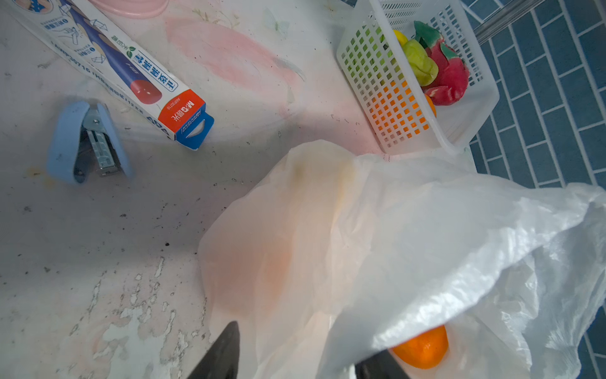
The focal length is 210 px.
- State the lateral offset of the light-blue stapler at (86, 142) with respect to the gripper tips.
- left by 173 mm
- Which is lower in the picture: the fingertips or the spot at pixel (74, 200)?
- the fingertips
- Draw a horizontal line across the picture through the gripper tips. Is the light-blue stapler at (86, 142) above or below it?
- above
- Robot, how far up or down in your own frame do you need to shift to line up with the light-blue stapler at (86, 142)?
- up by 51 mm
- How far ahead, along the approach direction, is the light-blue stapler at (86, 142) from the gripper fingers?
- 115 mm
